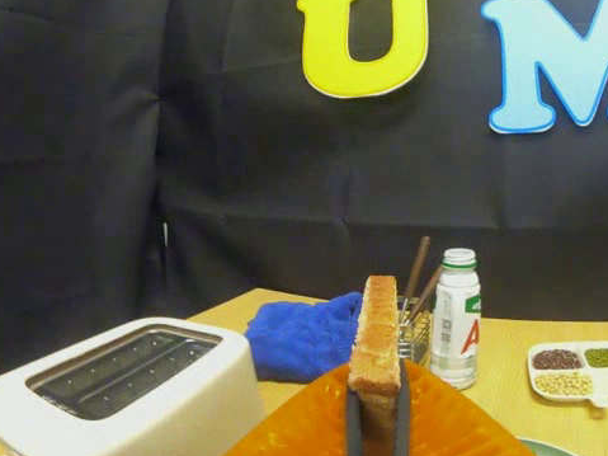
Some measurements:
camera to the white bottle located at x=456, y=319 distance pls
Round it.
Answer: 45 cm
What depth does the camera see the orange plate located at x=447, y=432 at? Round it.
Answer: 9 cm
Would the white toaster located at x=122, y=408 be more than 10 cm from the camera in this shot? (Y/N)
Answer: Y
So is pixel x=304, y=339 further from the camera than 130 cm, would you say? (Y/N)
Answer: N
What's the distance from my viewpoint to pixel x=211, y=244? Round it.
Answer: 108 cm
